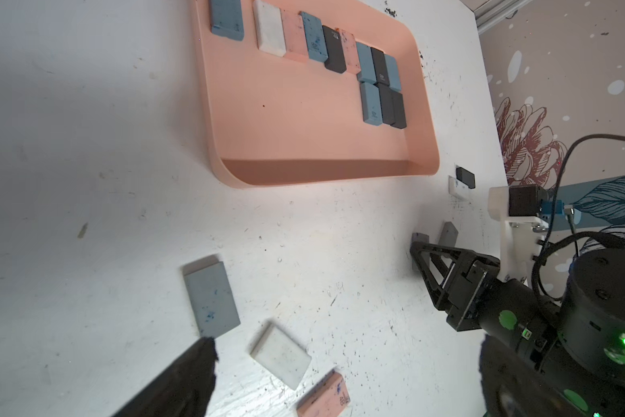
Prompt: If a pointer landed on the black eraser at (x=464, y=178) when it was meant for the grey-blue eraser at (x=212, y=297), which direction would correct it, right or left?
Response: left

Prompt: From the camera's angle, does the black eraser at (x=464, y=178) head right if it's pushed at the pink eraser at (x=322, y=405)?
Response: no

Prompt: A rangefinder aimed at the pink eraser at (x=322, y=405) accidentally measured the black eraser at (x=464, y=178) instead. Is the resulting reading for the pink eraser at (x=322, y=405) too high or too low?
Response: too high

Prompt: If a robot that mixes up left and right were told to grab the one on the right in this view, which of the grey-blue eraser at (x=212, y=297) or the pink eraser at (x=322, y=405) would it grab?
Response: the grey-blue eraser

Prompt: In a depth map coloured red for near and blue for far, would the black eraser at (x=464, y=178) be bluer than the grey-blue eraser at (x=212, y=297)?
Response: yes

